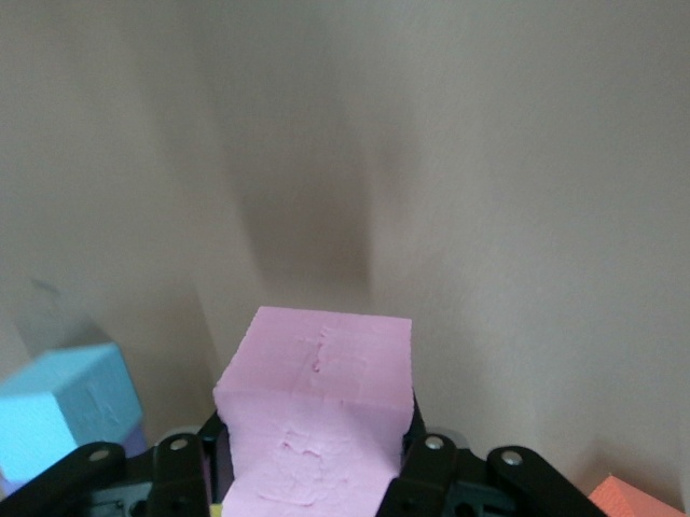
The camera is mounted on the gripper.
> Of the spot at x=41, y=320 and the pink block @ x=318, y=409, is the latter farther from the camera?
no
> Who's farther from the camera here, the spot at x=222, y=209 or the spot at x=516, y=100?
the spot at x=222, y=209
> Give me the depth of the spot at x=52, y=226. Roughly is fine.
about 11 inches
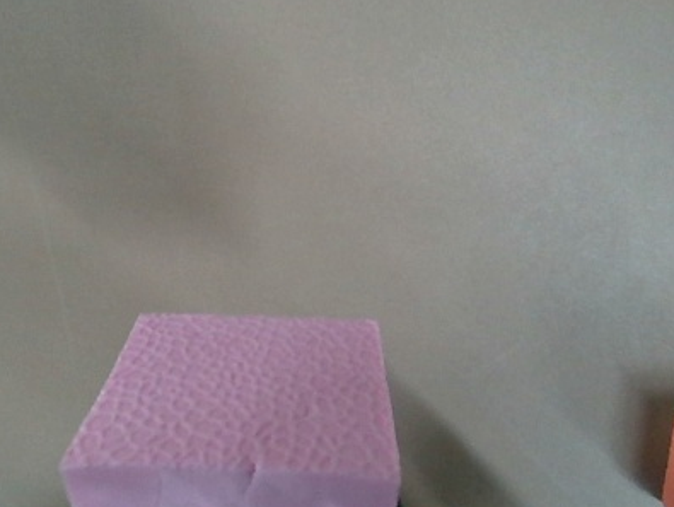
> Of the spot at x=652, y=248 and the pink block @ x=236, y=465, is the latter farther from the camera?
no
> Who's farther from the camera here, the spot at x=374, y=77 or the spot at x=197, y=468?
the spot at x=374, y=77
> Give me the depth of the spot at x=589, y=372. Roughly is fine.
about 13 inches
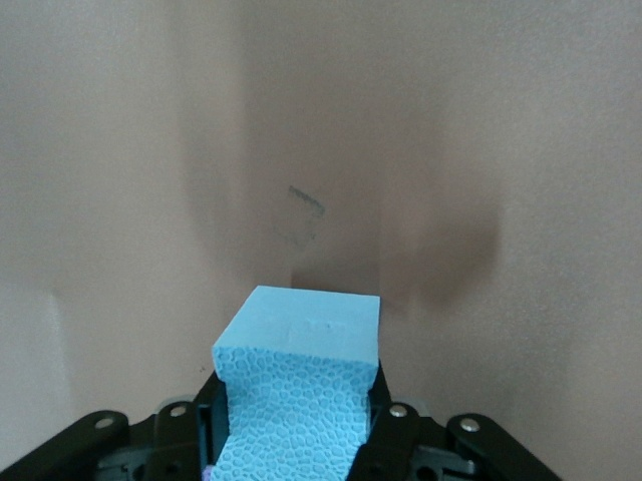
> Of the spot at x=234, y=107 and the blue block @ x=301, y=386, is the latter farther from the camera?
no
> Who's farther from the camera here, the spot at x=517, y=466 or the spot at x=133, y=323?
the spot at x=133, y=323
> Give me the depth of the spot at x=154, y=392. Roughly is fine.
about 9 inches
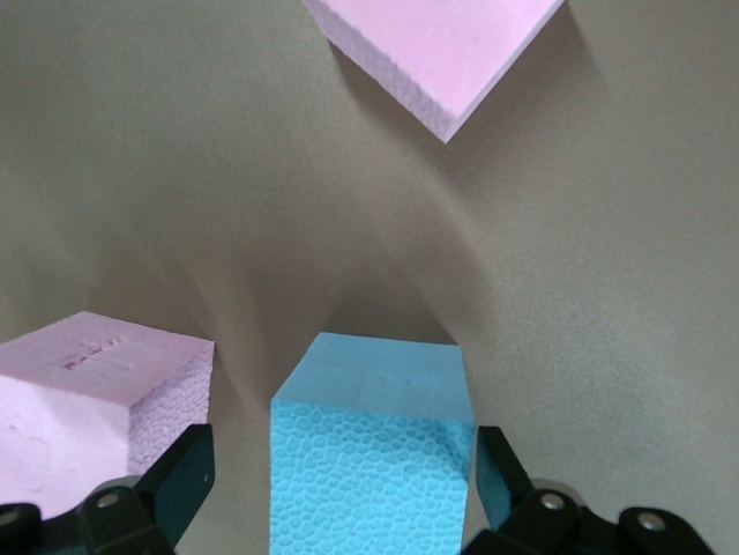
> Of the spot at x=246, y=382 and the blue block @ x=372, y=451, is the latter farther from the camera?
no
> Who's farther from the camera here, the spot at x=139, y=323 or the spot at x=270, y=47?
the spot at x=139, y=323
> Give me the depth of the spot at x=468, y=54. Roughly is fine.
about 4 inches
